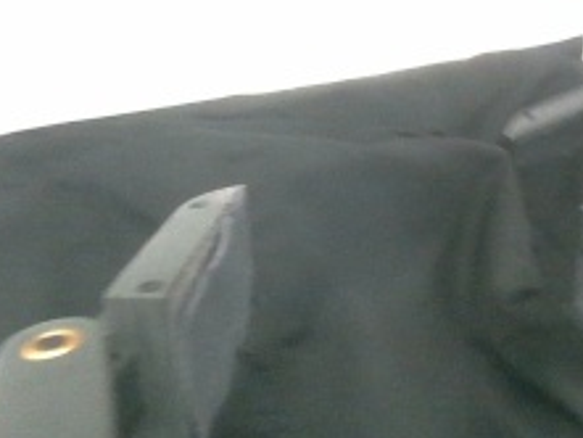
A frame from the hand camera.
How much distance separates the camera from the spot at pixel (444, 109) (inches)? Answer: 9.5 inches
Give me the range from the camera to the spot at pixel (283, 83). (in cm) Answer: 24.4 centimeters
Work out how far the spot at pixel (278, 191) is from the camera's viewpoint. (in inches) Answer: 8.2 inches
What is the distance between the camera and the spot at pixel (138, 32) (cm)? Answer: 24.1 centimeters
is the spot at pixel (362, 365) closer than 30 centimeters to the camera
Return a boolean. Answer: true
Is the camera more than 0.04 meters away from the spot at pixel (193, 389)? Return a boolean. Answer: true
